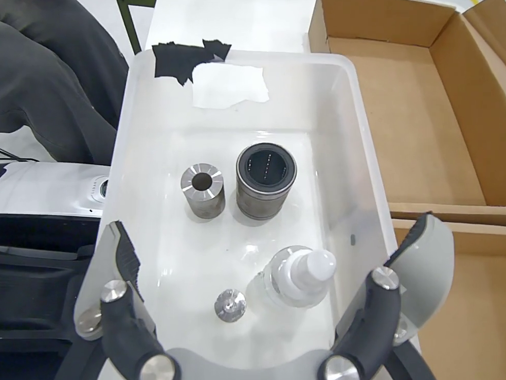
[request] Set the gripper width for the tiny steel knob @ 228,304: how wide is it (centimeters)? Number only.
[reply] 2.5
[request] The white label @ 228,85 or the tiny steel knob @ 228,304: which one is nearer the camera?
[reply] tiny steel knob
